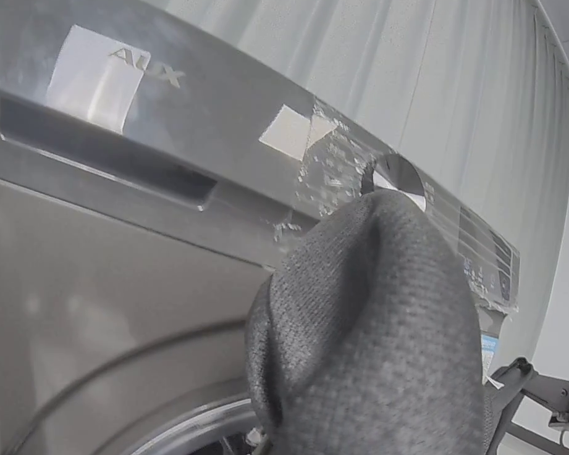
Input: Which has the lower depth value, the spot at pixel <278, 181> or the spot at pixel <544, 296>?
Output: spot at pixel <278, 181>
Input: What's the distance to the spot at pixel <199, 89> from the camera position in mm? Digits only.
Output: 175
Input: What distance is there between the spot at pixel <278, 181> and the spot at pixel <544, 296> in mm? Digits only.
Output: 2447
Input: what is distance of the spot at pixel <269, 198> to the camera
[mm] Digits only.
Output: 190
